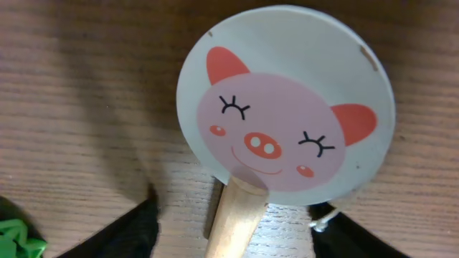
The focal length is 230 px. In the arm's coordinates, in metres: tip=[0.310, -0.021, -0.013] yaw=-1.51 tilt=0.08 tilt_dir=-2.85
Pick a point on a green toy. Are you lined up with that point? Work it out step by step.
Green toy: pixel (16, 240)
Going straight down, the gripper lands at: (229, 211)
Gap right in the picture ~ -0.089 m
Gap up in the picture ~ -0.013 m
Picture right, in the arm's axes = (cos(yaw), sin(yaw)) = (cos(-1.51), sin(-1.51)) = (0.061, -0.998)
Picture up, in the arm's axes = (-sin(yaw), cos(yaw)) = (0.998, 0.061)
Move = gap right * picture right + gap up * picture up = -0.089 * (0.061, -0.998) + (-0.013) * (0.998, 0.061) = (-0.018, 0.088) m
New position = tip + move = (0.310, -0.021) + (-0.018, 0.088) = (0.292, 0.067) m
Distance to move = sqrt((-0.018)**2 + 0.088**2) = 0.090 m
Lined up (within 0.02 m)? 0.090 >= 0.02, so no
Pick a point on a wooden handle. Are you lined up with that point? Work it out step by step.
Wooden handle: pixel (233, 222)
Going straight down, the gripper lands at: (229, 211)
Gap right in the picture ~ 0.001 m
Gap up in the picture ~ 0.017 m (measured in the arm's xy plane; from this camera angle, the point appears below the landing spot)
Picture right, in the arm's axes = (cos(yaw), sin(yaw)) = (cos(-1.51), sin(-1.51)) = (0.061, -0.998)
Picture up, in the arm's axes = (-sin(yaw), cos(yaw)) = (0.998, 0.061)
Move = gap right * picture right + gap up * picture up = 0.001 * (0.061, -0.998) + 0.017 * (0.998, 0.061) = (0.017, 0.000) m
New position = tip + move = (0.310, -0.021) + (0.017, 0.000) = (0.327, -0.021) m
Distance to move = sqrt(0.017**2 + 0.000**2) = 0.017 m
Lined up (within 0.02 m)? 0.017 < 0.02, so yes
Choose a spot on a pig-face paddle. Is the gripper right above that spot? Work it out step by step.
Pig-face paddle: pixel (287, 107)
Going straight down, the gripper lands at: (229, 211)
Gap right in the picture ~ 0.012 m
Gap up in the picture ~ 0.056 m
Picture right, in the arm's axes = (cos(yaw), sin(yaw)) = (cos(-1.51), sin(-1.51)) = (0.061, -0.998)
Picture up, in the arm's axes = (-sin(yaw), cos(yaw)) = (0.998, 0.061)
Move = gap right * picture right + gap up * picture up = 0.012 * (0.061, -0.998) + 0.056 * (0.998, 0.061) = (0.057, -0.009) m
New position = tip + move = (0.310, -0.021) + (0.057, -0.009) = (0.367, -0.030) m
Distance to move = sqrt(0.057**2 + (-0.009)**2) = 0.058 m
Lined up (within 0.02 m)? 0.058 >= 0.02, so no
